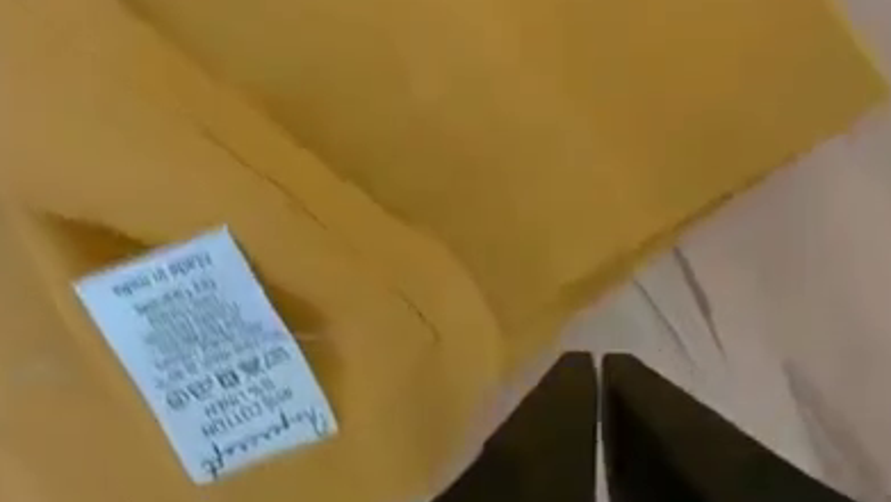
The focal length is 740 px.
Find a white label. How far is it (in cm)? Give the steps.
Location: (206, 352)
Edge pixels: (147, 253), (271, 455)
Size in pixels = sqrt((271 - 147)^2 + (455 - 253)^2) = 237 px
Physical size ≈ 4.5 cm
Depth = focal length * physical size / size in pixels = 740 * 4.5 / 237 = 14.1 cm
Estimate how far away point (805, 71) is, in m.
0.14
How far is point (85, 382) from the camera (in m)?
0.14
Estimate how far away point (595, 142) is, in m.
0.14
